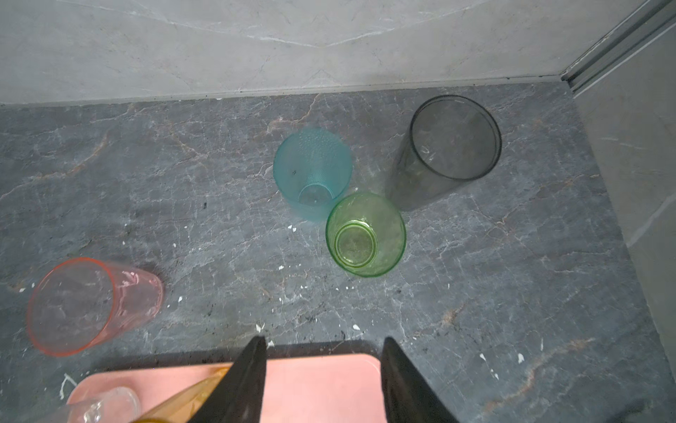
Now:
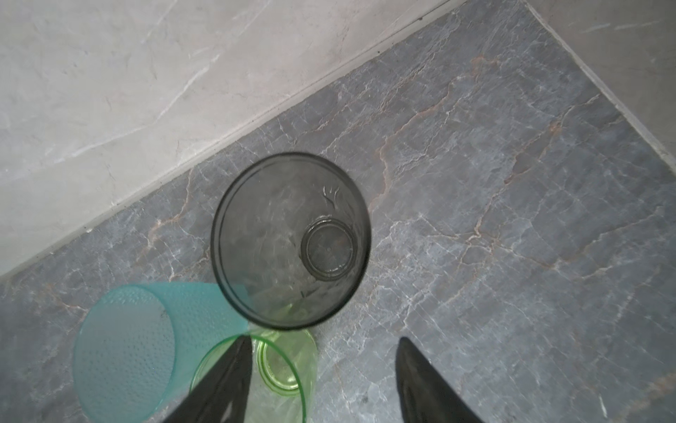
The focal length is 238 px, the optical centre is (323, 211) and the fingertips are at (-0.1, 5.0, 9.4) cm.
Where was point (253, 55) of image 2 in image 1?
[409, 41]
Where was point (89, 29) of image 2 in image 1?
out of view
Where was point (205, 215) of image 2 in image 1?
[320, 130]
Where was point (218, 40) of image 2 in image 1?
[402, 19]
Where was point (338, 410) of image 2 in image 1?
[377, 291]
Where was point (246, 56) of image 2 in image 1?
[405, 39]
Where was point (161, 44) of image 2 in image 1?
[374, 2]
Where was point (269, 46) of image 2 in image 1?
[421, 41]
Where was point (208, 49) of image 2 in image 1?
[392, 21]
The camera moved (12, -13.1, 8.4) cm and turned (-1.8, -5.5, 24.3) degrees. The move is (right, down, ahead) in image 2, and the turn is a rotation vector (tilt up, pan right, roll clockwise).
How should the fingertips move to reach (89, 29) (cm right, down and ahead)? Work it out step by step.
Match in image 1: out of view, so can't triangulate
Depth: about 17.4 cm
Right of the camera: about -17.1 cm
Down from the camera: about -12.6 cm
From the fingertips = (right, down, depth) - fingertips = (-17.1, -12.6, 17.4) - (-0.1, 5.0, 9.4) = (-17.0, -17.6, 8.0) cm
Between the fingers? no
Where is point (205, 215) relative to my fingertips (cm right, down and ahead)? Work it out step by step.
Match in image 1: (320, 130)
Lens distortion: small
Without the rotation = (320, 130) rotated by (1.8, 5.5, -24.3) degrees = (307, 126)
Disparity in x = 307 - 205 = 102 px
Pixels from centre = 307 - 323 = -16 px
Depth = (focal length * move right - pixels from centre * move ahead) / disparity = (238 * 12 - (-16) * 8.4) / 102 = (2856 - (-134.4)) / 102 = 2990.4 / 102 = 29.3 cm
Right of the camera = (x - centre x) * depth / focal length = (205 - 323) * 29.3 / 238 = -14.5 cm
Down from the camera = (y - centre y) * depth / focal length = (215 - 211) * 29.3 / 238 = 0.5 cm
From the fingertips = (right, down, depth) - fingertips = (-14.5, 0.5, 29.3) - (-0.1, 5.0, 9.4) = (-14.4, -4.5, 19.9) cm
Between the fingers? no
